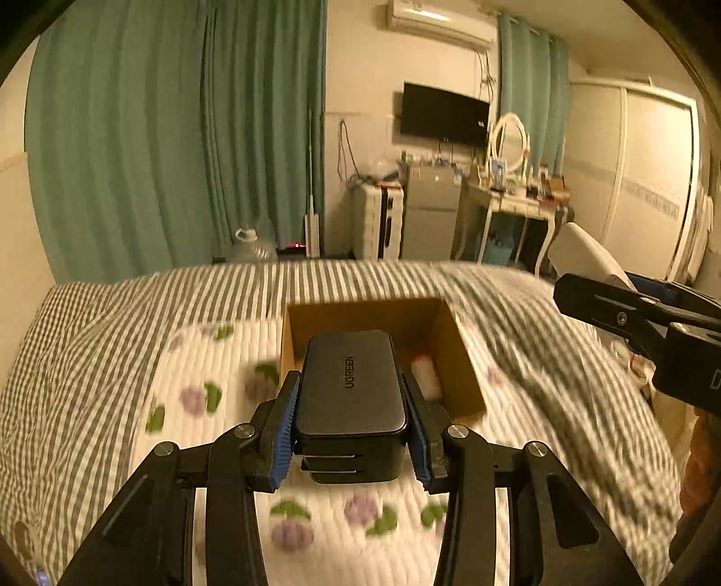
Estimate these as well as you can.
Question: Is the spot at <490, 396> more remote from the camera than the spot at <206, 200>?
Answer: No

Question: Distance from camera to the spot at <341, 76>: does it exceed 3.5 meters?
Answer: No

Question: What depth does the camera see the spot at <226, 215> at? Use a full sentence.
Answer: As far as I can tell, the spot at <226, 215> is 2.02 meters from the camera.

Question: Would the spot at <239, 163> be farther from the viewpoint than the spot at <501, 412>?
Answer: Yes

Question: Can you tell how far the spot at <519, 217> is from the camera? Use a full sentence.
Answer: The z-distance from the camera to the spot at <519, 217> is 2.07 meters.

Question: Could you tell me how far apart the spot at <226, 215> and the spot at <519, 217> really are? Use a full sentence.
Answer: distance from the spot at <226, 215> to the spot at <519, 217> is roughly 2.55 meters

